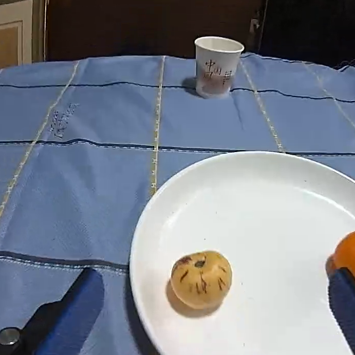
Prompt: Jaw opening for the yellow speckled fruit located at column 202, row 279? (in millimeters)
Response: 40 mm

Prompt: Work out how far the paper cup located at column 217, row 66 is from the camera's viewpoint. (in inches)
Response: 17 in

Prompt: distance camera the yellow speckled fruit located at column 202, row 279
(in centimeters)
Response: 20 cm

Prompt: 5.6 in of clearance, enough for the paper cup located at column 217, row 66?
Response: Yes

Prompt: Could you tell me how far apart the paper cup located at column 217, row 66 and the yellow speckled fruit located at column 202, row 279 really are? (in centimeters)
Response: 33 cm

